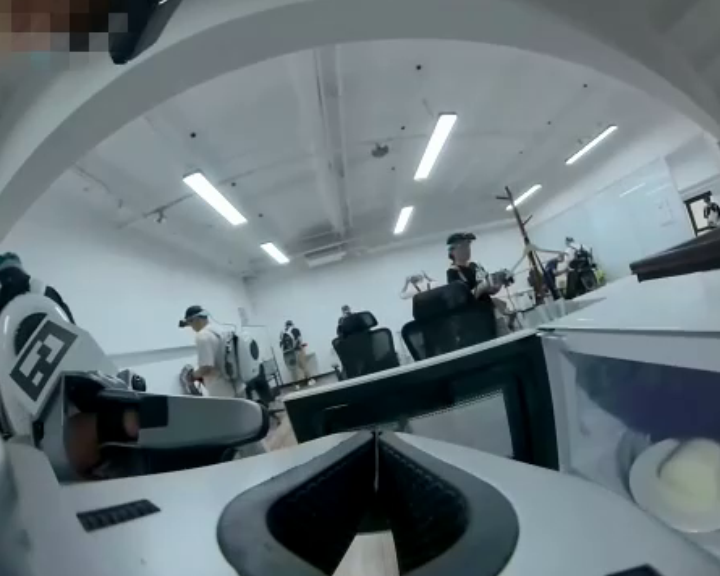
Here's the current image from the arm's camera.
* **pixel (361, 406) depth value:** 28 centimeters.
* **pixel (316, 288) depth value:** 482 centimeters.
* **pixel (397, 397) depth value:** 27 centimeters.
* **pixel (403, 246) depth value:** 488 centimeters.
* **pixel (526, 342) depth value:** 25 centimeters.
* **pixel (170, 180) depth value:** 248 centimeters.
